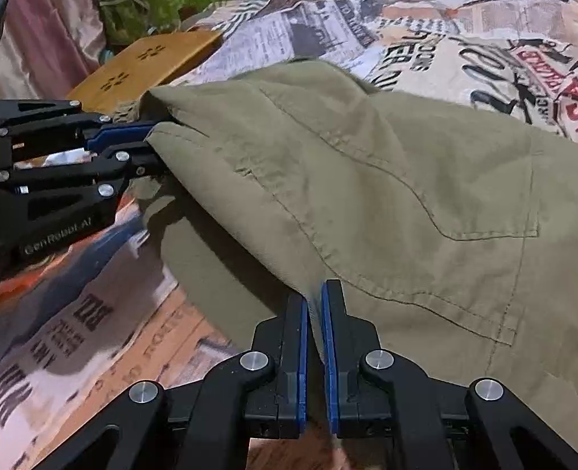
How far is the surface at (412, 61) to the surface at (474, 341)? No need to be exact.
Around 0.35 metres.
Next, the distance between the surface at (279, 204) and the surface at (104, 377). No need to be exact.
Roughly 0.12 metres.
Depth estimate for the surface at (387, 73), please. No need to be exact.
The depth is 0.36 metres.
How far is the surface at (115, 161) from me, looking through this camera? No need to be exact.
That's 0.15 metres.
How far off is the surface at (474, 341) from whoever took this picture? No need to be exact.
The depth is 0.13 metres.
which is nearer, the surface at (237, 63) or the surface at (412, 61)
The surface at (412, 61), it seems.
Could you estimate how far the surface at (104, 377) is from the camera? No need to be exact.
Its depth is about 0.14 metres.
